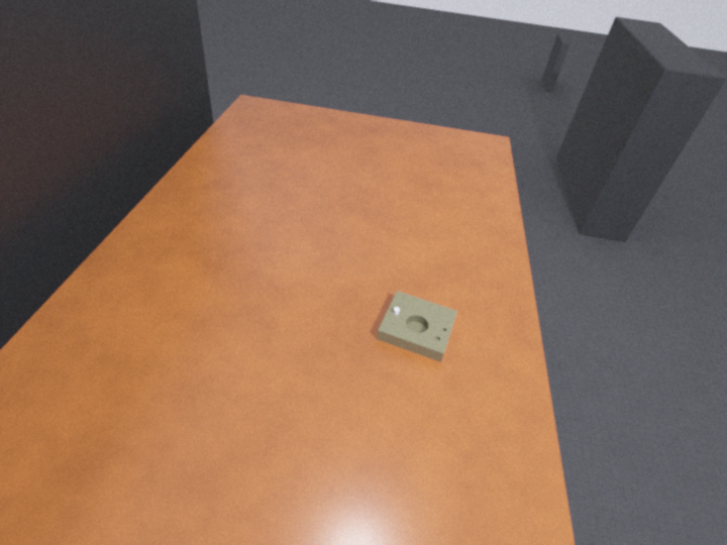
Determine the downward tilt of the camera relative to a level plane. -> 43°
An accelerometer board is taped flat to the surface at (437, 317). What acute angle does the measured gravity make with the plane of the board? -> 90°
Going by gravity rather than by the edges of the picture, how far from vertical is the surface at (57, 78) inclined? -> 0°
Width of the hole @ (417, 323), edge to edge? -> 1.1 in
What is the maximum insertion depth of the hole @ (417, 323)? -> 0.5 in
